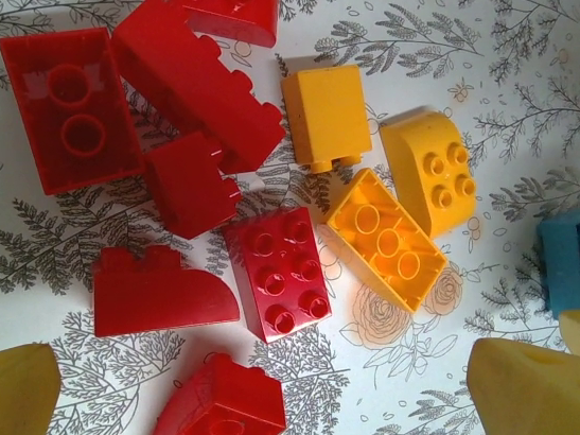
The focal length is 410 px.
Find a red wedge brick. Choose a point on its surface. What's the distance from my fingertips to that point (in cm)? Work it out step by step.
Where the fingertips would meet: at (262, 359), depth: about 9.4 cm
Red wedge brick: at (216, 412), depth: about 14.0 cm
Forward = object depth - fingertip depth = 14.0 - 9.4 = 4.6 cm
Right of the fingertips: about -1.5 cm
Down from the fingertips: about 3.5 cm
Distance = sqrt(forward^2 + right^2 + down^2) = sqrt(4.6^2 + (-1.5)^2 + 3.5^2) = 6.0 cm
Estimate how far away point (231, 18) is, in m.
0.154
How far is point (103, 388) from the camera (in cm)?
15.6
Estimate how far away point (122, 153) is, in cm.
13.6
